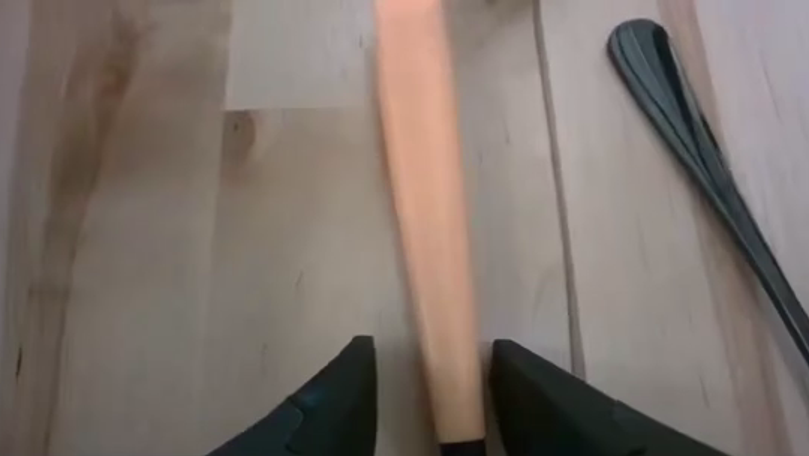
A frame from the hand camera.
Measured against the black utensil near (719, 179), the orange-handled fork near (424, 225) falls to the left in the image.
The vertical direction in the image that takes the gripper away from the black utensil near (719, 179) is down.
